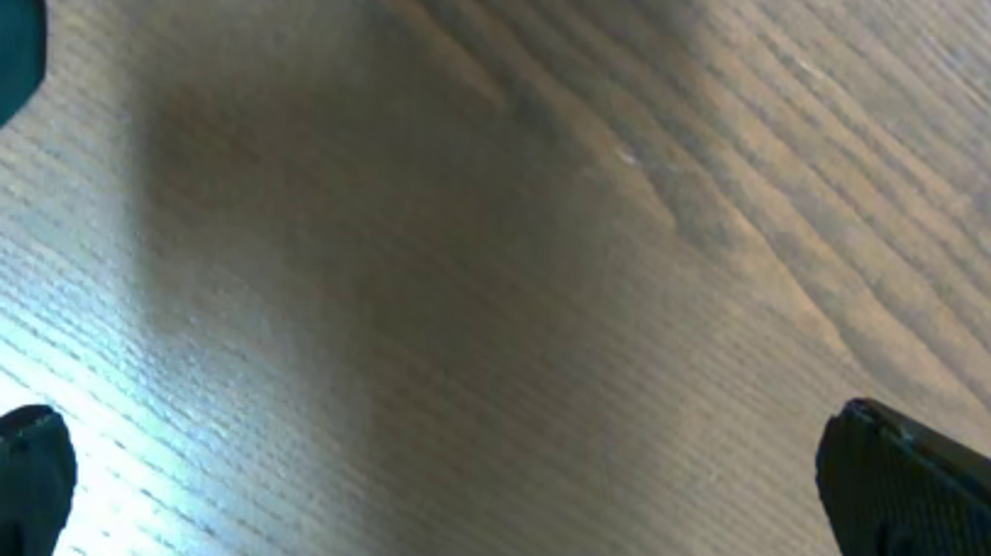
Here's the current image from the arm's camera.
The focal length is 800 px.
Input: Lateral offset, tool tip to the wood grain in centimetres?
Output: 4.9cm right.
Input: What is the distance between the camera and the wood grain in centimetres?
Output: 22.6cm.
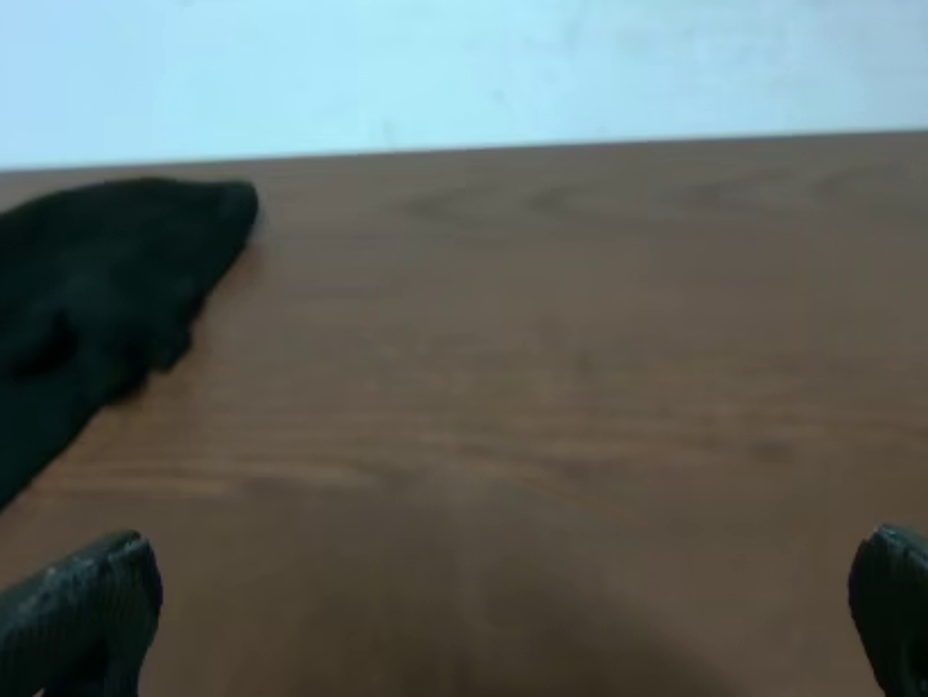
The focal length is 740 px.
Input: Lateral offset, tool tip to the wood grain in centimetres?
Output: 3.6cm right.
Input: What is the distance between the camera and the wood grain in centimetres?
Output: 37.1cm.
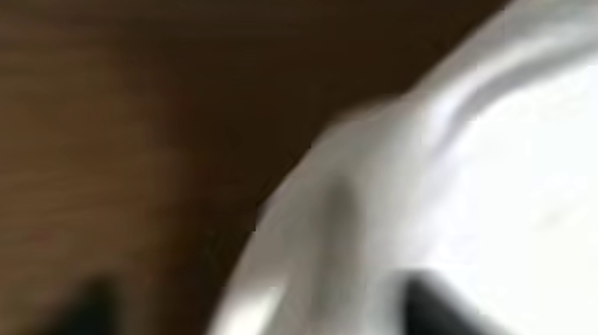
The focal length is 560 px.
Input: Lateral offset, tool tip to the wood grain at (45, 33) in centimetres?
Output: 12.2cm left.
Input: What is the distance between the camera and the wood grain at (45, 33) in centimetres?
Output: 32.0cm.
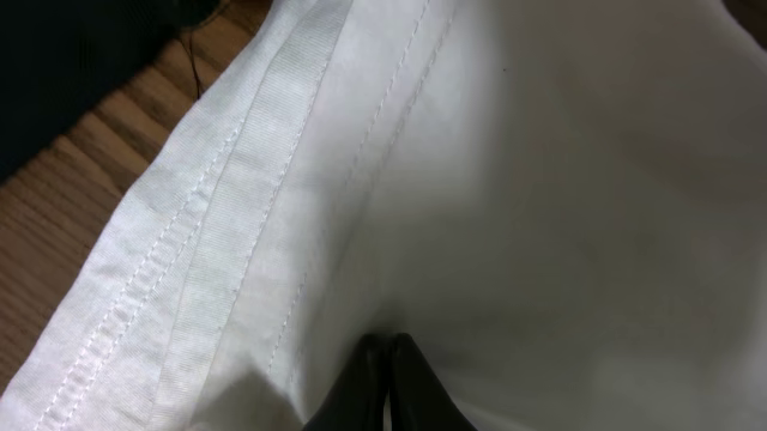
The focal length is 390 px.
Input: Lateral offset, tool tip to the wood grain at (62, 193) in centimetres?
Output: 8.2cm left.
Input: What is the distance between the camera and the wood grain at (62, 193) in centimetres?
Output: 9.9cm.
